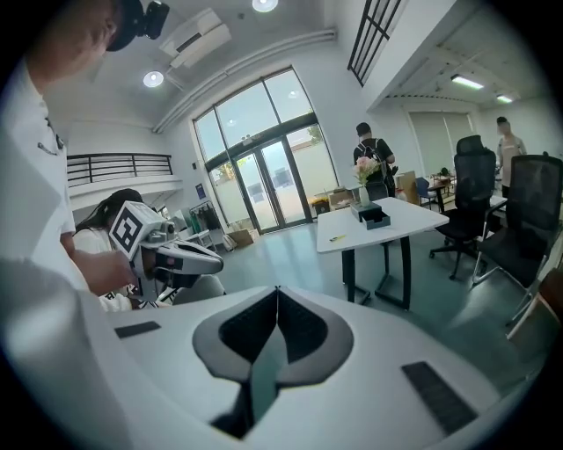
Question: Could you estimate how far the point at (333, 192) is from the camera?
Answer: approximately 2.84m

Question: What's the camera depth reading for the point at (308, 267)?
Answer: approximately 1.79m

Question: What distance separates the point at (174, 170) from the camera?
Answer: approximately 3.73m

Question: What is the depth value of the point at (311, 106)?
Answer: approximately 2.81m

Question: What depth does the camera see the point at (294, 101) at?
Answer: approximately 2.91m

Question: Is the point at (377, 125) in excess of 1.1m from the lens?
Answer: yes

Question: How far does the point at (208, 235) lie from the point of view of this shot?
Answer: approximately 3.29m

